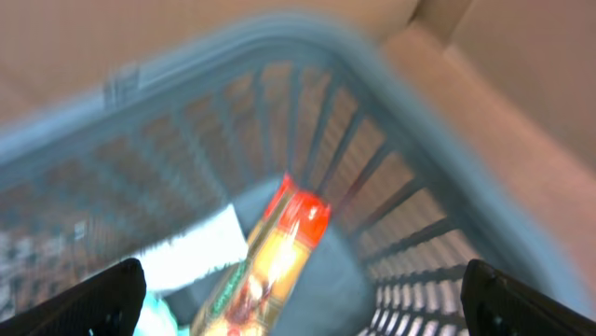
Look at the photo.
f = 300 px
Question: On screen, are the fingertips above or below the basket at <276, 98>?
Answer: below

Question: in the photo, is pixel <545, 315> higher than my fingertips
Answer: no

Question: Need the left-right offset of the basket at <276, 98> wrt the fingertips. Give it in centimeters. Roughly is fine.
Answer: left by 2

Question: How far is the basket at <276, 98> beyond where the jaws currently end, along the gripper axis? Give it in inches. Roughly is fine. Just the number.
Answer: 8

